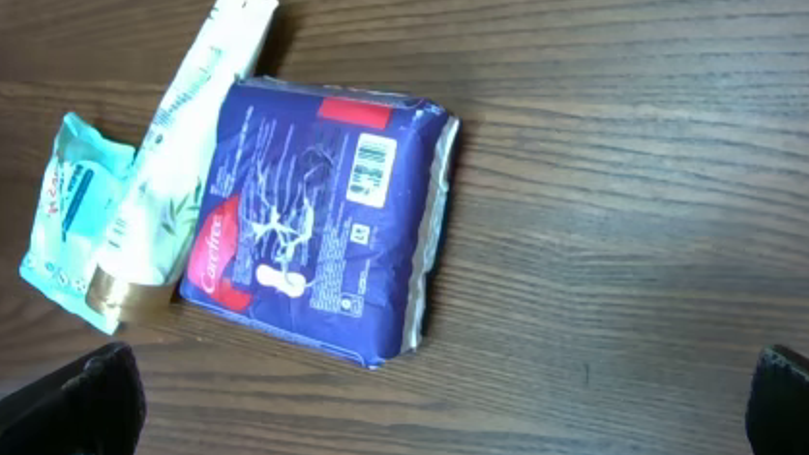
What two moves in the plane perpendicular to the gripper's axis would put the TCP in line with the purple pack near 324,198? left by 5.7 cm, then down by 7.6 cm
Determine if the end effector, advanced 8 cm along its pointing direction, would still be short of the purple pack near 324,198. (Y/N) Y
